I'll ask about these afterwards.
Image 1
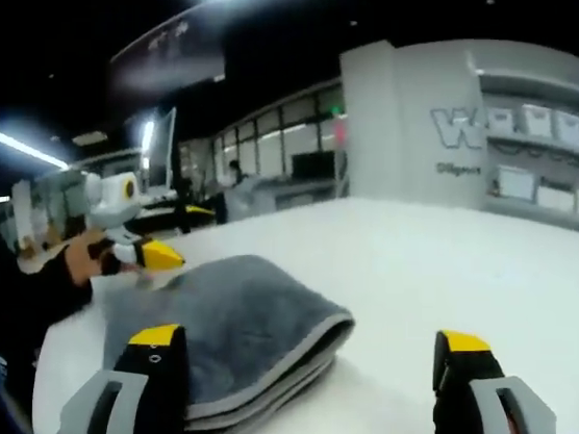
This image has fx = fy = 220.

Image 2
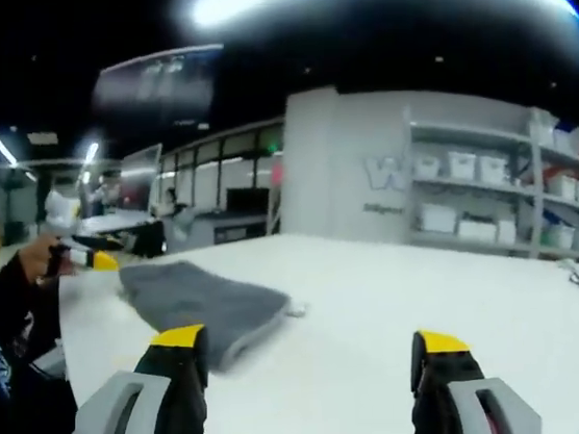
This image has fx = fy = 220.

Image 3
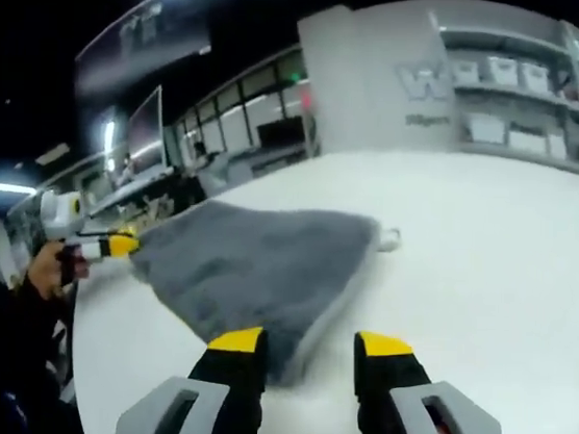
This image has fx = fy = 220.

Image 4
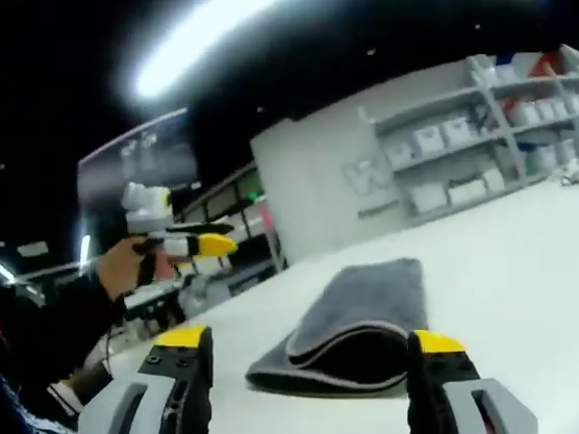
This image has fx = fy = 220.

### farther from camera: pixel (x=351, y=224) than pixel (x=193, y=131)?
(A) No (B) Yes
(B) Yes

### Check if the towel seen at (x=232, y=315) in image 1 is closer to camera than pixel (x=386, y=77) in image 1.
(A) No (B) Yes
(B) Yes

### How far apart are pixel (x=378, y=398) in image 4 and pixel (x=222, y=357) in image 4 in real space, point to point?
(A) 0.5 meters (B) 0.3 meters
(B) 0.3 meters

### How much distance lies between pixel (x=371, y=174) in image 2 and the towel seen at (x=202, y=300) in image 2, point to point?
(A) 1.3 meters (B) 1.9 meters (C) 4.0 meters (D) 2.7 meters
(D) 2.7 meters

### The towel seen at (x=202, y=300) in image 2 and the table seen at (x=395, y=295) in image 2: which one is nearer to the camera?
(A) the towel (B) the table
(A) the towel

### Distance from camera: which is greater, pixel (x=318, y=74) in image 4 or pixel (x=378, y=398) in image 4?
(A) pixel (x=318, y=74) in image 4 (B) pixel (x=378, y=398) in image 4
(A) pixel (x=318, y=74) in image 4

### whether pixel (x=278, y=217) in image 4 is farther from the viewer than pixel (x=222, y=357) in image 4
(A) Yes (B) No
(A) Yes

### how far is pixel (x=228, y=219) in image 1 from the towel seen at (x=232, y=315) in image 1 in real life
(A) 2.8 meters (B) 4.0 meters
(A) 2.8 meters

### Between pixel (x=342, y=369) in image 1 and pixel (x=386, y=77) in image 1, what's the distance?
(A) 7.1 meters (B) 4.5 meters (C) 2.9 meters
(C) 2.9 meters

